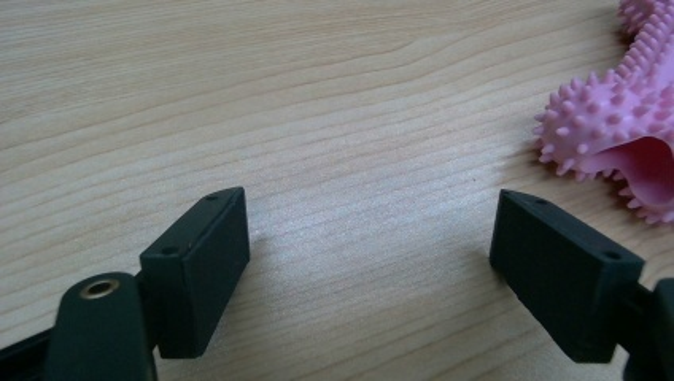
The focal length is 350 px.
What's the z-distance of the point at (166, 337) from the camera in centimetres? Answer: ~6.5 centimetres
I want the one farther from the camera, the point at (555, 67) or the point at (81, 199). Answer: the point at (555, 67)
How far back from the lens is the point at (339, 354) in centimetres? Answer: ~9.2 centimetres
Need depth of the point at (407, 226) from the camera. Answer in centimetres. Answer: ~11.0 centimetres
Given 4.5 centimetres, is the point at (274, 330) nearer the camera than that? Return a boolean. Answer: false
